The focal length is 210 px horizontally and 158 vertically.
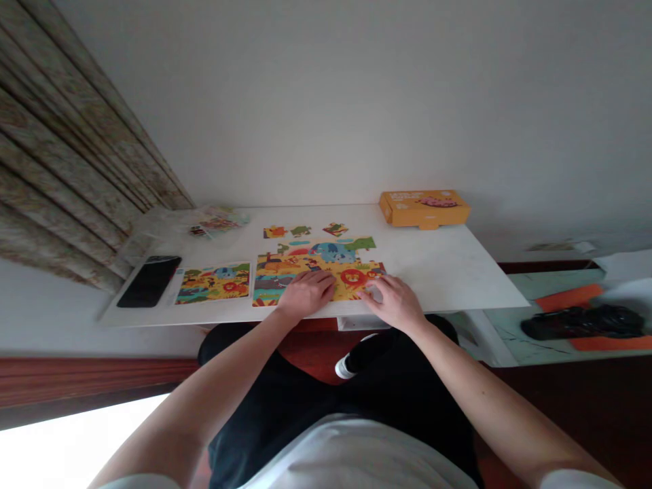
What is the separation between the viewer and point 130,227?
0.485 metres

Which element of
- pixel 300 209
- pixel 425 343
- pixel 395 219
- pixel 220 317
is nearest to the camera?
pixel 425 343

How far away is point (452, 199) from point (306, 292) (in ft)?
1.843

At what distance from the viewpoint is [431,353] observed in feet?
1.150

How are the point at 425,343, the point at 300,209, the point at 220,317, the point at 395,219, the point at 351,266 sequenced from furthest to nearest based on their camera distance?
the point at 300,209 > the point at 395,219 > the point at 351,266 > the point at 220,317 > the point at 425,343

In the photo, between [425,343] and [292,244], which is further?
[292,244]

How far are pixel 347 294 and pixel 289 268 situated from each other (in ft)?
0.528

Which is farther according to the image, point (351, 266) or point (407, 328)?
point (351, 266)

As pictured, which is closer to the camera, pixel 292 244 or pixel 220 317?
pixel 220 317

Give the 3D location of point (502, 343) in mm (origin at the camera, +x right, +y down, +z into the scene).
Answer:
(541, 402, 656)

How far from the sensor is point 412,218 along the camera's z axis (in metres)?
0.607

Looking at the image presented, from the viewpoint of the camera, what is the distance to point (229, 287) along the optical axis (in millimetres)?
475

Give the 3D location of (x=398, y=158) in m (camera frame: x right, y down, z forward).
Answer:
(0.281, -0.441, 0.826)

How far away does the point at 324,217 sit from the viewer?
26.15 inches

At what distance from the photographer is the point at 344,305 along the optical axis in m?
0.458

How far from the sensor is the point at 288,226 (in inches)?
24.74

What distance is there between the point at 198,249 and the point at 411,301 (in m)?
0.529

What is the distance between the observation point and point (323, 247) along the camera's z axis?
56.7cm

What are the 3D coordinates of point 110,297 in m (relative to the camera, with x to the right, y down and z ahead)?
(-0.472, 0.154, 0.453)

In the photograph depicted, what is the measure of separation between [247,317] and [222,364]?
0.148 m

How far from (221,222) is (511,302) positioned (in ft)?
2.514

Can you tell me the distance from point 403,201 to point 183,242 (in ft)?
2.071

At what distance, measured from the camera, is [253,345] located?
321 mm
